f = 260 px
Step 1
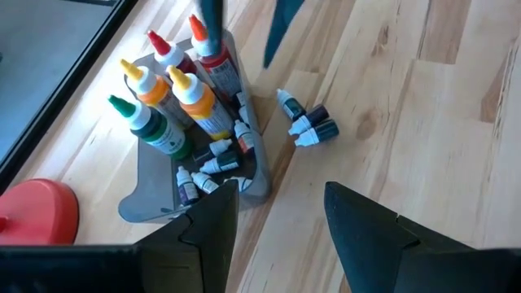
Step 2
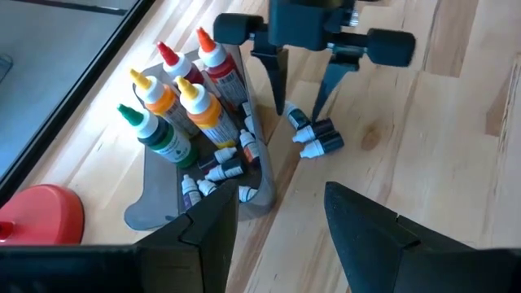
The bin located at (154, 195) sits 33.4 cm from the camera.
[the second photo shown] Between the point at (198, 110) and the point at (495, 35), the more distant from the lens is the point at (495, 35).
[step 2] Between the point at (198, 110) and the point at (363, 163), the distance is 18.0 cm.
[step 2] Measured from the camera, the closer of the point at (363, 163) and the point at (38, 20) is the point at (363, 163).
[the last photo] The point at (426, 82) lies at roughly 29.9 cm from the camera.
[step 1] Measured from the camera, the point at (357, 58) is 32.5 cm away.
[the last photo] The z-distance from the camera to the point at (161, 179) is 34.2 cm.
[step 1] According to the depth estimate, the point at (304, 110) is 30.5 cm from the camera.
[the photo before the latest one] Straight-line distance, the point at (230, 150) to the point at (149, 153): 12.0 cm.
